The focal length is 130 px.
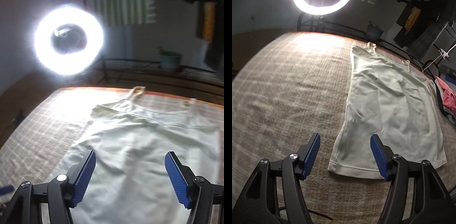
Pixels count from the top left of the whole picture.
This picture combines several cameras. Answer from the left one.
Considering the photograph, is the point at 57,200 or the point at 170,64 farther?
the point at 170,64

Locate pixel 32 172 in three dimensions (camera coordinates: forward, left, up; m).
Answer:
(0.288, 0.227, -0.162)

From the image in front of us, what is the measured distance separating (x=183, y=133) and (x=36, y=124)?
502 millimetres

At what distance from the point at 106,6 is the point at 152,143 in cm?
86.8

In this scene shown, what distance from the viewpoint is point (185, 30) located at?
0.943 metres

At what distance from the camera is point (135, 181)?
0.222 metres

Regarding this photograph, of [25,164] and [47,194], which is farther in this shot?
[25,164]

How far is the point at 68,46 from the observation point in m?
0.469

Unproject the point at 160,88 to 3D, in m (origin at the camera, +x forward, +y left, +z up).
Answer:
(1.060, -0.406, 0.202)

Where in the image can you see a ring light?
[68,39]

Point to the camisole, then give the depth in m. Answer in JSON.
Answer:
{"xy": [144, 153], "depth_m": 0.269}

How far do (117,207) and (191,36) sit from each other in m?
1.400

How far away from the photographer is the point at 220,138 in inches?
9.87

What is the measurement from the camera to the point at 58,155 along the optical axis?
32.1 cm

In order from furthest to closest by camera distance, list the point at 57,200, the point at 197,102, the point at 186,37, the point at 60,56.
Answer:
1. the point at 186,37
2. the point at 60,56
3. the point at 197,102
4. the point at 57,200

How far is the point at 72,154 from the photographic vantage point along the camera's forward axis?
30.4cm

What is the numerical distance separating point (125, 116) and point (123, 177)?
177 millimetres

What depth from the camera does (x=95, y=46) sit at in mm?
507

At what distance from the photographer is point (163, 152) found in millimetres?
261
